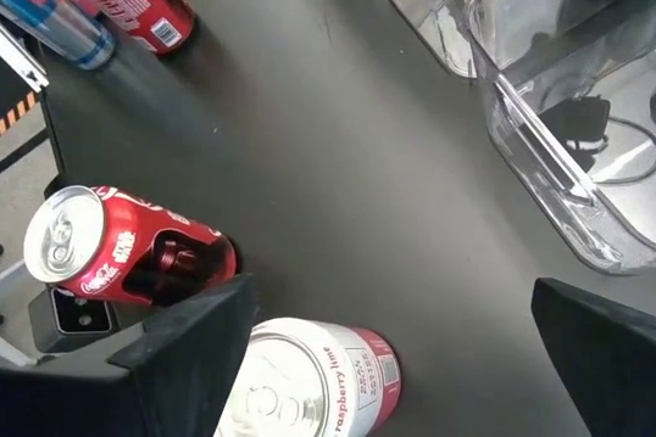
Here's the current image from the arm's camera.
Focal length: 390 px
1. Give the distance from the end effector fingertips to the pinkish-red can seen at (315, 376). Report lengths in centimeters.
7.0
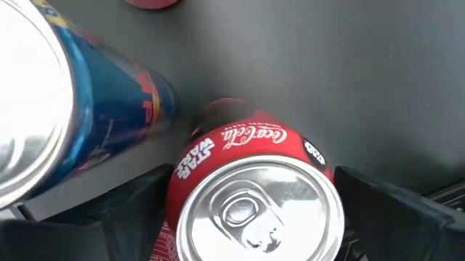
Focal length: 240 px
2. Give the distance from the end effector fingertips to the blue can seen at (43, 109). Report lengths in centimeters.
8.1
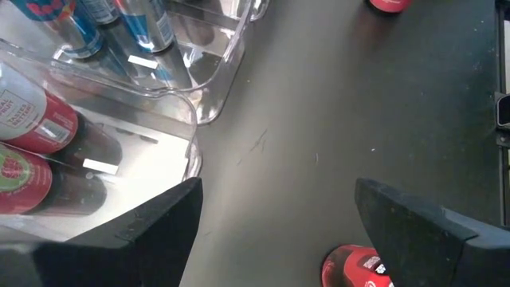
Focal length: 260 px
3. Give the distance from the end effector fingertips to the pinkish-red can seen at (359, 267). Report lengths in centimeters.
13.0
